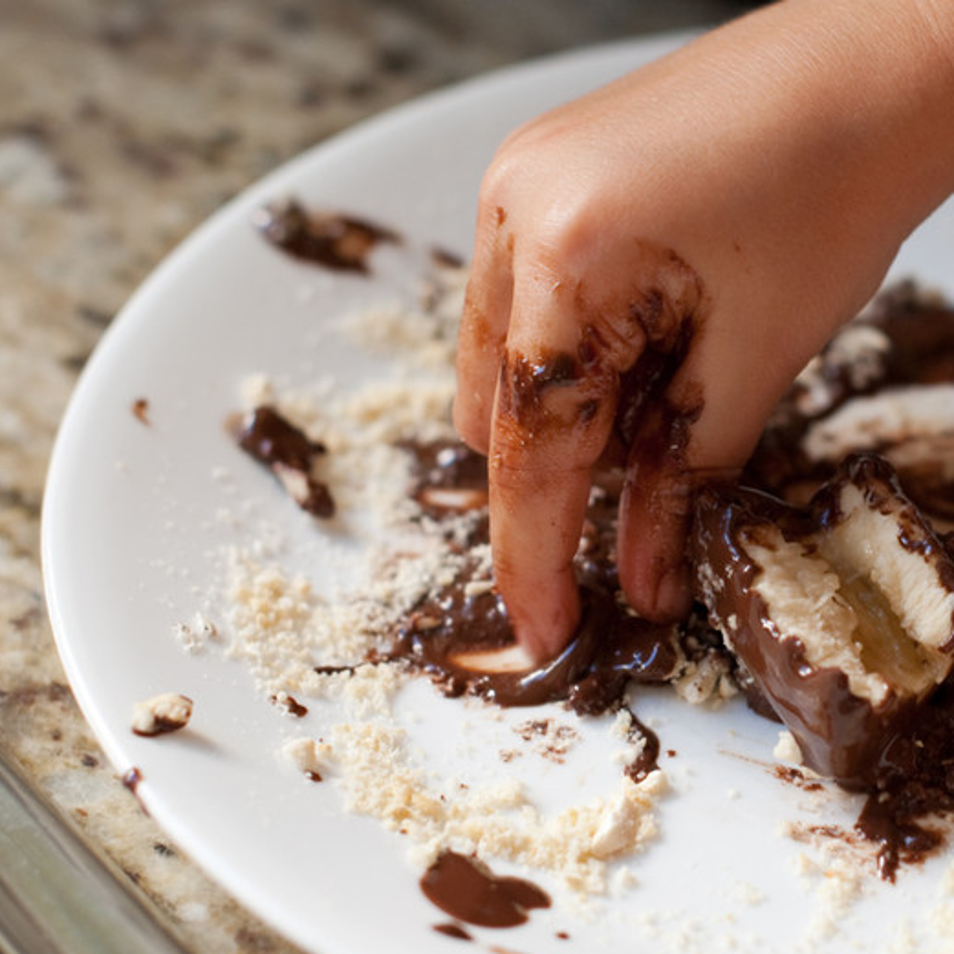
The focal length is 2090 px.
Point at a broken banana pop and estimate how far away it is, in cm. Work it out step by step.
Position in the image: (834, 608)
Opposite edges: (768, 495), (892, 733)
Span in pixels = √((892 - 768)² + (733 - 495)²) = 268 px
Real span ≈ 3.8 cm
Depth = focal length · real span / span in pixels = 2090 · 3.8 / 268 = 29.6 cm
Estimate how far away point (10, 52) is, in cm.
43.6
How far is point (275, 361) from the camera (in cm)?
34.9
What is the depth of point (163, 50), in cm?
44.2
